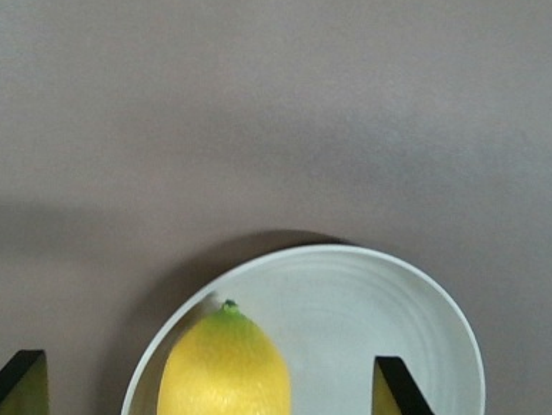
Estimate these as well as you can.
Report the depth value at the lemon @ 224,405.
About 23.7 cm.

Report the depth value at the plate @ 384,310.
Approximately 30.5 cm.

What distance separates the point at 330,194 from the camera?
The point at 330,194 sits about 29.5 cm away.

